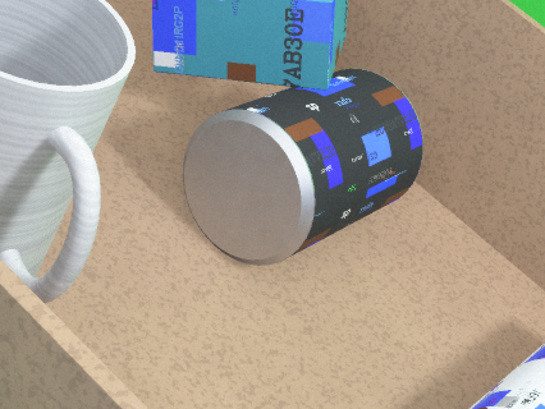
Give me the range from the camera to the can at (x=301, y=165). [mm] 557 millimetres.
Depth reading at the box at (x=251, y=13), in mm? 593 millimetres.
Find the depth of point (x=305, y=192). [mm] 559 millimetres.
Tell me if point (x=477, y=384) is beyond 400 millimetres from the camera. True or false? True.
What's the z-distance of point (x=412, y=197) from the camera, in mm? 713 millimetres.
Is point (x=136, y=19) nearer than 400 millimetres to the camera or not? True or false? False.
what is distance of point (x=444, y=93) to the camera
[mm] 701 millimetres.
What's the distance from my viewpoint to point (x=266, y=324), in mm? 575 millimetres.
